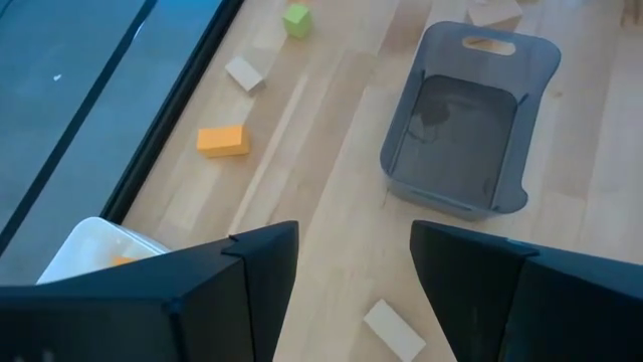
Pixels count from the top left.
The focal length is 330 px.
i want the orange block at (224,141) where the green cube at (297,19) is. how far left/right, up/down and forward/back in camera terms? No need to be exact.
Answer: Right by 9 centimeters; up by 18 centimeters; forward by 5 centimeters
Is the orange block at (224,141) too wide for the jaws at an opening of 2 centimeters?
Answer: Yes
